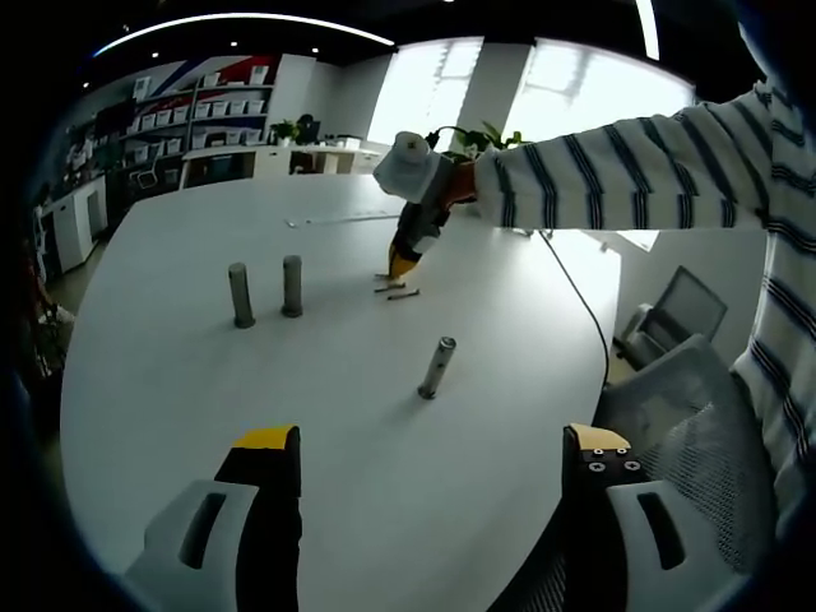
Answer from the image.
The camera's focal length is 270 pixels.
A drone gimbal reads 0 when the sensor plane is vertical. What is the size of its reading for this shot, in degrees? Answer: Roughly 34 deg
